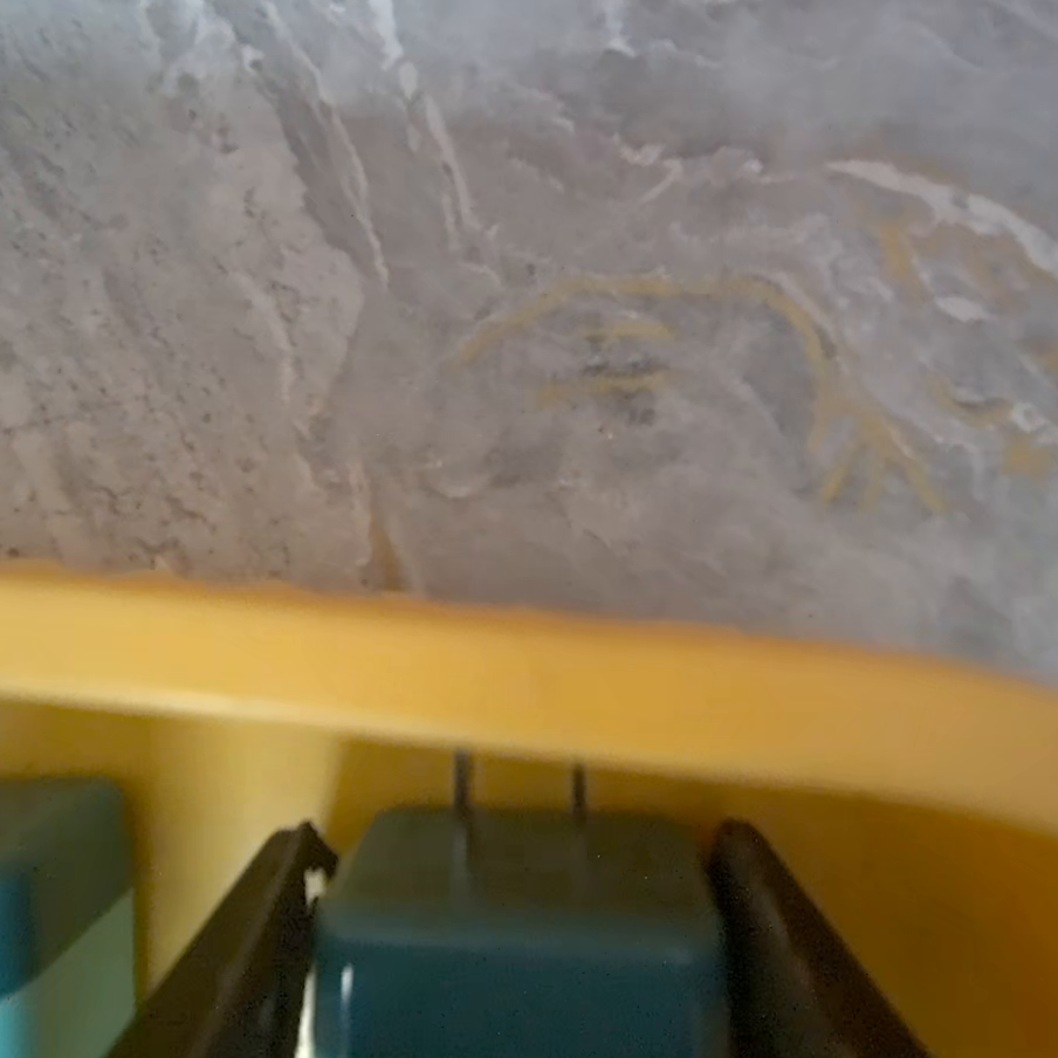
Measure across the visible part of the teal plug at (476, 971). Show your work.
Physical span ≈ 3.9 cm
Edges: (315, 971), (727, 971)
Apparent span = 727 - 315 = 412 px
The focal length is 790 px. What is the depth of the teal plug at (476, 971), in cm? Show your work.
Depth = focal length × physical span / apparent span = 790 × 3.9 / 412 = 7.5 cm
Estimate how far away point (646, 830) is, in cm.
9.4
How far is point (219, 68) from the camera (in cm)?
11.2
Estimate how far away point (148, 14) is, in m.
0.114
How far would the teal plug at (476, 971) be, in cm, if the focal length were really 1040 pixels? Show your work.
Depth = focal length × physical span / apparent span = 1040 × 3.9 / 412 = 9.8 cm
